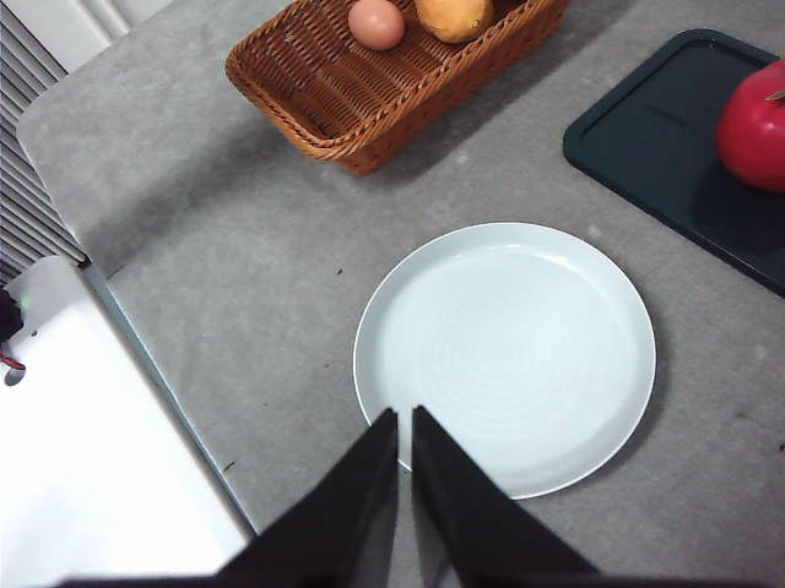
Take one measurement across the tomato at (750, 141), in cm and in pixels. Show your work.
True size ≈ 6.5 cm
Opposite edges: (750, 75), (750, 184)
Size in pixels = 184 − 75 = 109 px
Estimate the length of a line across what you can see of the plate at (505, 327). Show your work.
True size ≈ 18.4 cm
Opposite edges: (363, 315), (648, 396)
Size in pixels = √((648 − 363)² + (396 − 315)²) = 296 px
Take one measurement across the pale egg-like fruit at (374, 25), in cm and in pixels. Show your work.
True size ≈ 5.0 cm
Opposite edges: (348, 25), (404, 25)
Size in pixels = 404 − 348 = 56 px
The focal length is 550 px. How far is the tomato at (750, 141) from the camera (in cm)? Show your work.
Depth = focal length × true size ÷ size in pixels = 550 × 6.5 ÷ 109 = 32.8 cm
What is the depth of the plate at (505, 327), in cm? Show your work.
Depth = focal length × true size ÷ size in pixels = 550 × 18.4 ÷ 296 = 34.2 cm
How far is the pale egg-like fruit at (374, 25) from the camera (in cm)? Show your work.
Depth = focal length × true size ÷ size in pixels = 550 × 5.0 ÷ 56 = 49.1 cm
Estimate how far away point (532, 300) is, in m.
0.368
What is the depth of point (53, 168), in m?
0.584
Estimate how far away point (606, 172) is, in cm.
39.5
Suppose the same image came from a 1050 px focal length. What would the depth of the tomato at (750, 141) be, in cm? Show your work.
Depth = focal length × true size ÷ size in pixels = 1050 × 6.5 ÷ 109 = 62.6 cm
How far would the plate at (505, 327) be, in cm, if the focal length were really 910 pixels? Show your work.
Depth = focal length × true size ÷ size in pixels = 910 × 18.4 ÷ 296 = 56.6 cm
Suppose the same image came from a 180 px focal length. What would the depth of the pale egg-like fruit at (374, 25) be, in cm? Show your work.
Depth = focal length × true size ÷ size in pixels = 180 × 5.0 ÷ 56 = 16.1 cm
